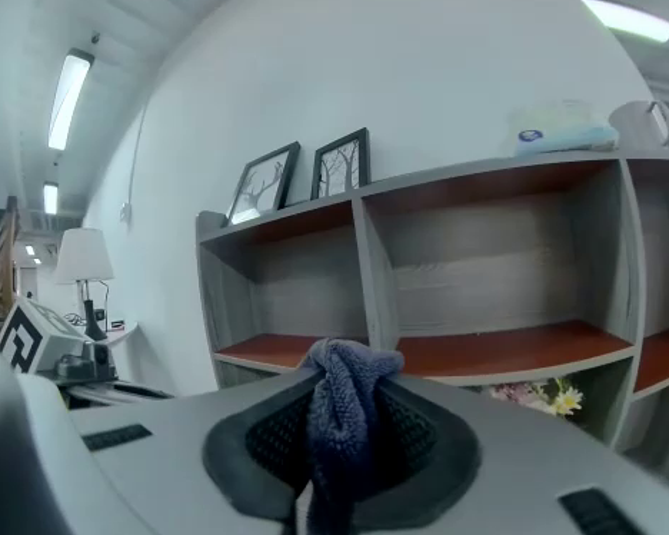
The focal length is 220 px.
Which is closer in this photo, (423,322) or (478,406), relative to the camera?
(478,406)

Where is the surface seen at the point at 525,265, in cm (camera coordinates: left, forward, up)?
(-28.5, 25.7, 0.2)

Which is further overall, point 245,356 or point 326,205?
point 245,356

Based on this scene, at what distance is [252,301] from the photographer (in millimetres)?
474

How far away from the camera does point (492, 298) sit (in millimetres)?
281

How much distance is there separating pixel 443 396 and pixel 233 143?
0.685 metres

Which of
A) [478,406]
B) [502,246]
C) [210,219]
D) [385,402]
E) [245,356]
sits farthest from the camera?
[210,219]

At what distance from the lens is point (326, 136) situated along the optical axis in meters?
0.396

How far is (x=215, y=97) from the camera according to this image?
0.585m

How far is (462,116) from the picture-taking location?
280 mm

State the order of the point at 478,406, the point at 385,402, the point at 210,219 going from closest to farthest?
the point at 478,406 → the point at 385,402 → the point at 210,219

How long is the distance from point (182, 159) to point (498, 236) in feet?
3.176

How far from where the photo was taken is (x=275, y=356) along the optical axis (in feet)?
1.089

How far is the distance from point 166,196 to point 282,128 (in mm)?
605

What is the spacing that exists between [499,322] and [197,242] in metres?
0.531

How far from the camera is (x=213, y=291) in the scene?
1.273ft

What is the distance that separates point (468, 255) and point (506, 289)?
0.081m

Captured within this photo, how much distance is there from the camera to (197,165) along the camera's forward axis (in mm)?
611

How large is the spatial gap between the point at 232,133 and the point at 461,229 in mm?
630

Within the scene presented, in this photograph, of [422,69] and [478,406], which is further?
[422,69]

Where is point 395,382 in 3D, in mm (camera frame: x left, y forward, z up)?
(-26, 86, -51)

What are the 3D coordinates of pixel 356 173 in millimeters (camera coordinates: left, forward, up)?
(-35, 332, 152)

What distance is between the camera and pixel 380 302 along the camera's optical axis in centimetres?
25.6
